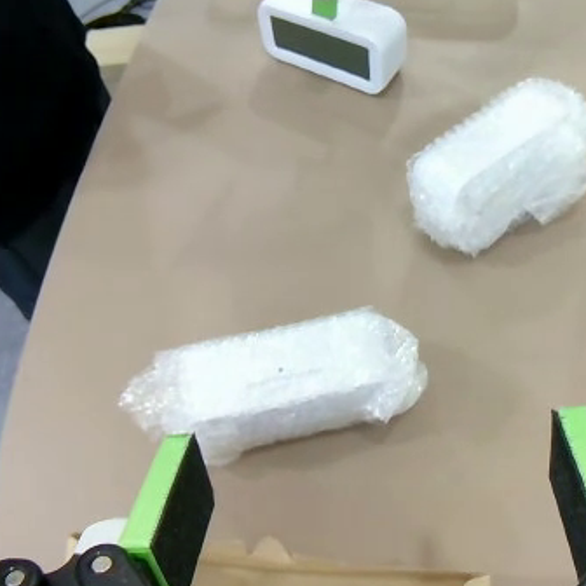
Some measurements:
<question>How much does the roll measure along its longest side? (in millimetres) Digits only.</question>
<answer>175</answer>
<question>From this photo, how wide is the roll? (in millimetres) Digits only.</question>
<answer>72</answer>
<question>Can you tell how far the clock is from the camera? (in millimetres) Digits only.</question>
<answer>538</answer>
